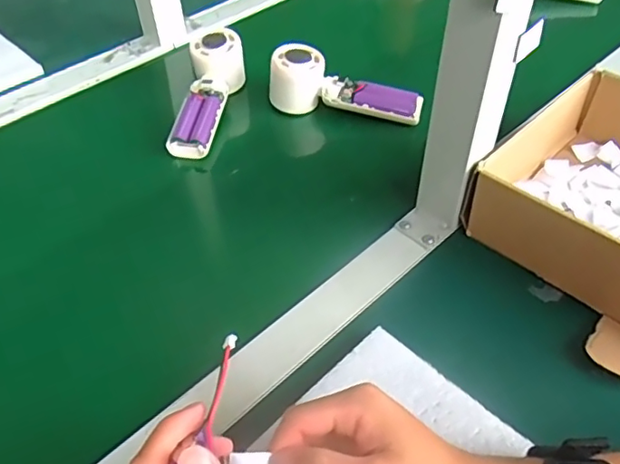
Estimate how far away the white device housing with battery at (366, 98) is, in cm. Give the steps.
Opposite edges: (269, 84), (423, 98)
True size ≈ 16.4 cm
Size in pixels = sqrt((423 - 269)^2 + (98 - 84)^2) = 155 px
Focal length ≈ 570 px
Distance from the camera = focal length * true size / size in pixels = 570 * 16.4 / 155 = 60.3 cm
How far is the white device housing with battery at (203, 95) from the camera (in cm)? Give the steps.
Opposite edges: (225, 27), (194, 159)
True size ≈ 14.6 cm
Size in pixels = sqrt((225 - 194)^2 + (159 - 27)^2) = 136 px
Distance from the camera = focal length * true size / size in pixels = 570 * 14.6 / 136 = 61.2 cm
